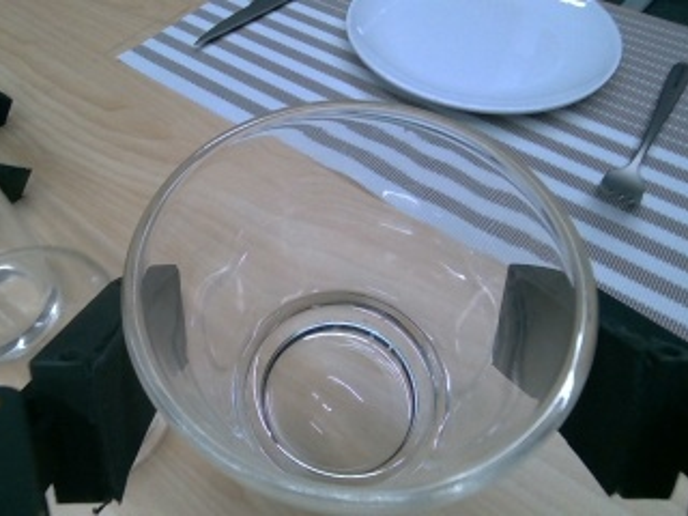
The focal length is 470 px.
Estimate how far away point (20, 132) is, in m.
0.328
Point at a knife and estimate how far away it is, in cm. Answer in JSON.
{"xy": [228, 22], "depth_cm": 39.0}
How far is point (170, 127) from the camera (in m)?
0.325
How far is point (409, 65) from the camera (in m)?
0.348
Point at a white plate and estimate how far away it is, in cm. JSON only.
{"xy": [486, 56], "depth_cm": 35.5}
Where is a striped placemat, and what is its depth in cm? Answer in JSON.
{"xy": [671, 252], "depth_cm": 26.0}
